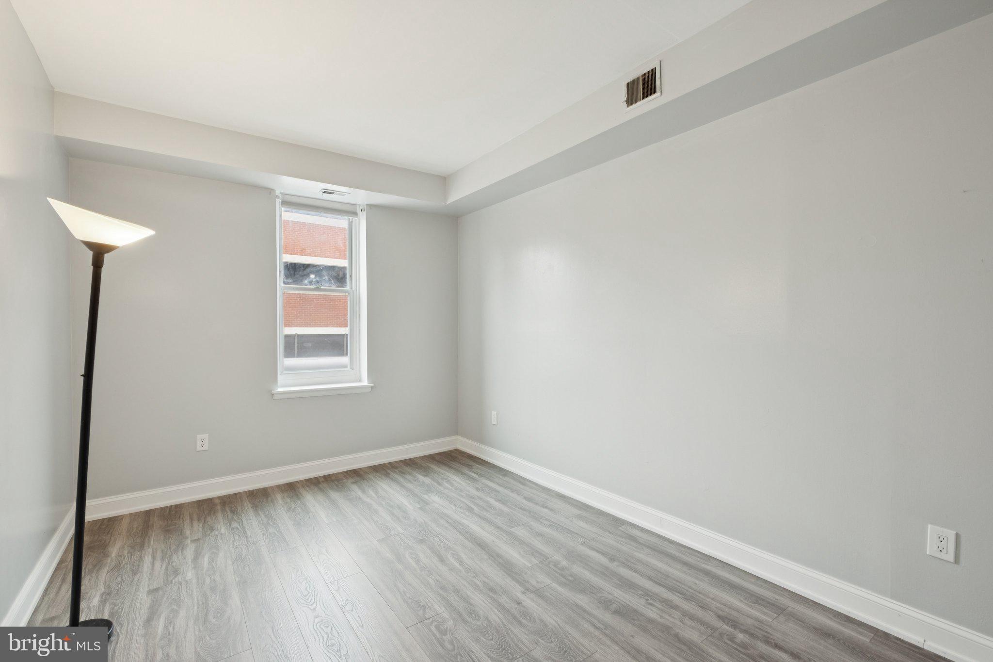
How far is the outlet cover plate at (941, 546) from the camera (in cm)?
166.8
